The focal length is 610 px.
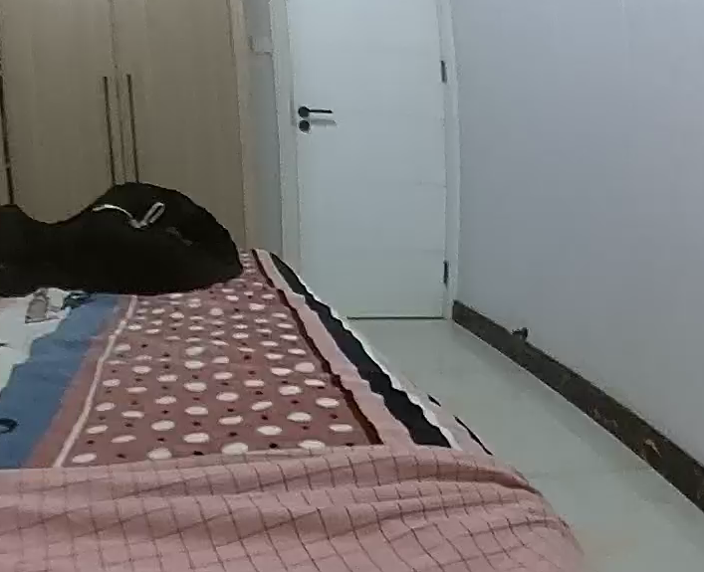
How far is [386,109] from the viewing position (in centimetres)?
290.5

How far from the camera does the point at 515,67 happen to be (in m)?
2.42

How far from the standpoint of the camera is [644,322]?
1.79m

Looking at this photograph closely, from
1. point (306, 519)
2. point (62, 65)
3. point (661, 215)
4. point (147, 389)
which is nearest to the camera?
point (306, 519)

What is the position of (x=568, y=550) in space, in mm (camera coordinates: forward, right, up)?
(344, 144, -150)

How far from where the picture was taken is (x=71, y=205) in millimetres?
2044

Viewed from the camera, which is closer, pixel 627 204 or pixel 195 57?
pixel 627 204

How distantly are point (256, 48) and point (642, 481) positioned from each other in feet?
7.52

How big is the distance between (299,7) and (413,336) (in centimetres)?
160.8

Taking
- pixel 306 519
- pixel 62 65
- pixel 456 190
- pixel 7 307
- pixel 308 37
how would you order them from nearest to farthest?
pixel 306 519
pixel 7 307
pixel 62 65
pixel 308 37
pixel 456 190

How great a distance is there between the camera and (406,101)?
2.92m

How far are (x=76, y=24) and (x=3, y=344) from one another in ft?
5.42

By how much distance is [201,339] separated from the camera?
2.493 ft

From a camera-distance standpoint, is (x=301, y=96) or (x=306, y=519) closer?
(x=306, y=519)

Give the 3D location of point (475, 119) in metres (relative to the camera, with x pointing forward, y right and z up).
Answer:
(2.815, 0.614, 0.799)

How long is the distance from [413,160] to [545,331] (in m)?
1.07

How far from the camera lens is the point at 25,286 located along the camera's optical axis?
1.11 meters

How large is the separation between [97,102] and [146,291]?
4.165ft

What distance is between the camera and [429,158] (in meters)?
3.00

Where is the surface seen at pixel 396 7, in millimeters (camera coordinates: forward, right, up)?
(2824, 309, 1380)

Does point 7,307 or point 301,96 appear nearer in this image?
point 7,307

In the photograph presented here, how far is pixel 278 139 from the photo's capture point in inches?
109.75

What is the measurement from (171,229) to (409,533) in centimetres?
91.3
